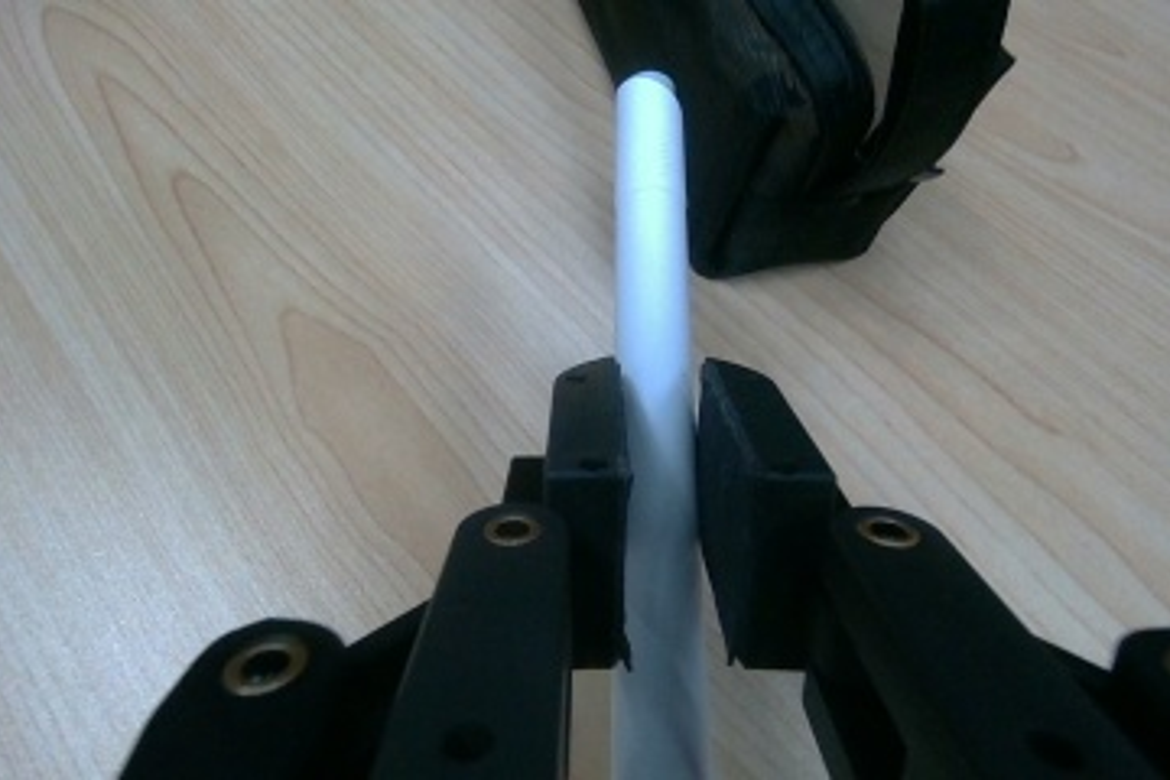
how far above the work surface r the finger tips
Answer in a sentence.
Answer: The drop is 51 millimeters.
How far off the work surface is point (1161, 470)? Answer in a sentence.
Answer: Its height is 0 millimeters.
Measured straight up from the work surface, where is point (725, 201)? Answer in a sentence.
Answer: Its height is 29 millimeters.
